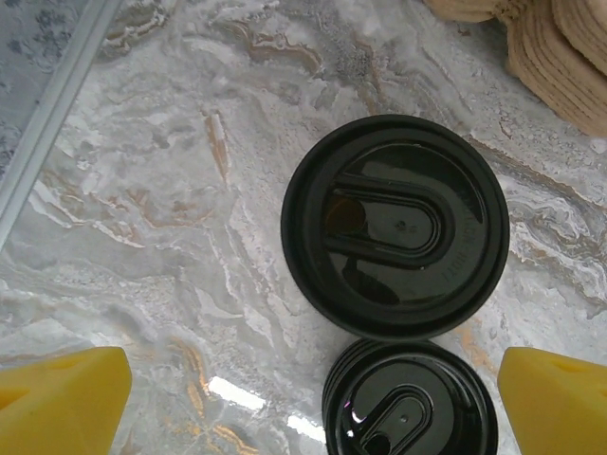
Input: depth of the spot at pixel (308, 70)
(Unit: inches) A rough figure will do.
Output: about 10 inches
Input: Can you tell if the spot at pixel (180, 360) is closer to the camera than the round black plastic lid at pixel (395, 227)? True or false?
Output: false
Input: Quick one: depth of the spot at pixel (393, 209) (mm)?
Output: about 135 millimeters
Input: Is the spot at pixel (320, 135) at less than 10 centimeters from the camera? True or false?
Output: false
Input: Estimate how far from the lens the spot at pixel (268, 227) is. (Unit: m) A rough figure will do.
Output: about 0.26 meters
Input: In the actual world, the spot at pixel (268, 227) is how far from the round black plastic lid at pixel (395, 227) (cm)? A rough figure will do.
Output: about 14 centimeters
